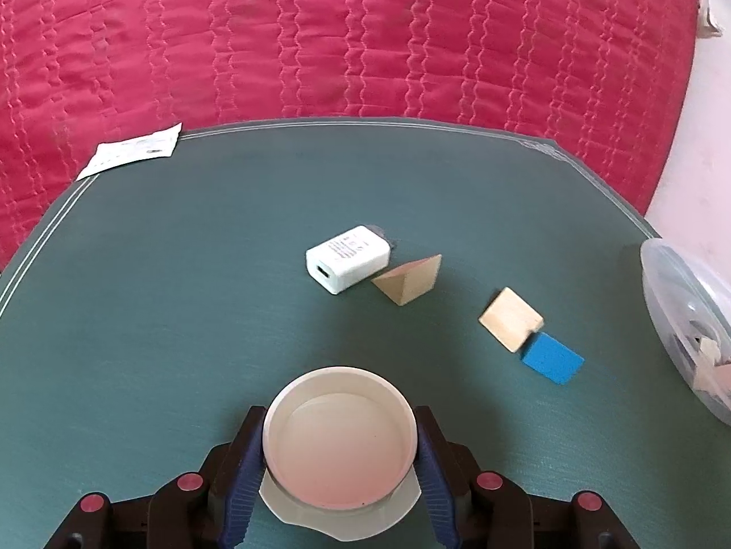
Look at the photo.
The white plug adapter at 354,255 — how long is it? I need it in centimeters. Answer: about 5.0 centimeters
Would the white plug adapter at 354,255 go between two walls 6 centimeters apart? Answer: yep
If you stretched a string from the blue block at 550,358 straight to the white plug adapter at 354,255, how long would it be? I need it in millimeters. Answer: about 127 millimeters
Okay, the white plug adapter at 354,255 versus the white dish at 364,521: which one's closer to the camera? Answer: the white dish
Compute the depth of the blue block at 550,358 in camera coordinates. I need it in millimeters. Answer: about 168 millimeters
